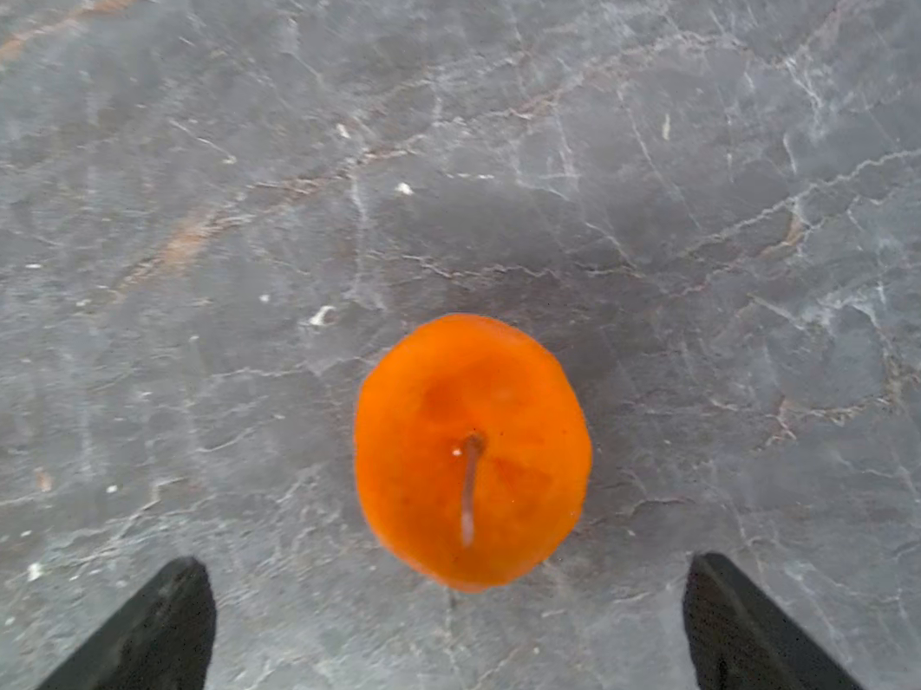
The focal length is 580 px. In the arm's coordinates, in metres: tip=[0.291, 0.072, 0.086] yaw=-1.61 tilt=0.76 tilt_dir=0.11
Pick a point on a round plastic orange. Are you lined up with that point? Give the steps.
Round plastic orange: at (466, 395)
Where the gripper would land if it went straight down: (465, 556)
Gap right in the image ≈ 0.001 m
Gap up in the image ≈ 0.032 m
Image right, in the arm's axes = (cos(yaw), sin(yaw)) = (cos(-1.61), sin(-1.61)) = (-0.039, -0.999)
Image up, in the arm's axes = (-sin(yaw), cos(yaw)) = (0.999, -0.039)
Move = gap right × image right + gap up × image up = 0.001 × (-0.039, -0.999) + 0.032 × (0.999, -0.039) = (0.032, -0.002) m
New position = tip + move = (0.291, 0.072) + (0.032, -0.002) = (0.323, 0.070) m
Distance to move = √(0.032² + (-0.002)²) = 0.032 m
Lined up (within 0.02 m)? 0.032 ≥ 0.02, so no
